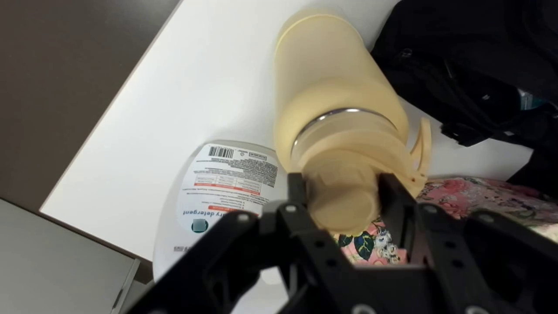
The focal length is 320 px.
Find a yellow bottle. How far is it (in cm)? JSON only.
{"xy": [341, 123], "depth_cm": 17.8}
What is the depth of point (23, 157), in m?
1.663
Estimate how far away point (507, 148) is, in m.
0.461
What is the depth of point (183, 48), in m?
0.382
